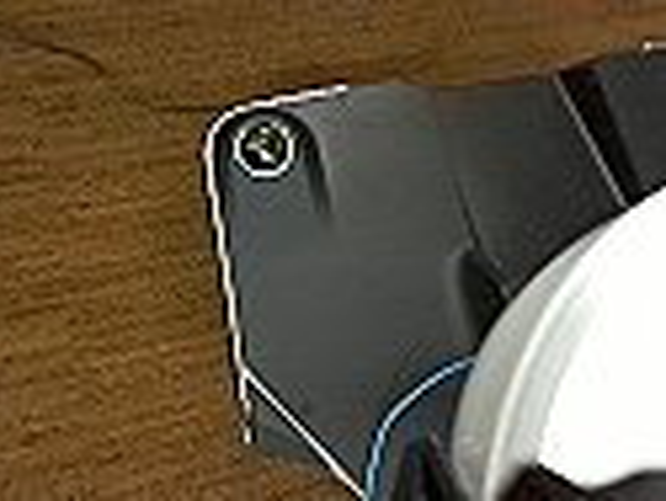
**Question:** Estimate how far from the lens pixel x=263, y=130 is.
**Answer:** Its depth is about 450 millimeters.

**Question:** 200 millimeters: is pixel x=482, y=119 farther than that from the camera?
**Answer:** yep

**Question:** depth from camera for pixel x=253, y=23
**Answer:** Its depth is about 737 millimeters.

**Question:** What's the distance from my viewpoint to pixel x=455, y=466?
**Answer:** It's 166 millimeters away.

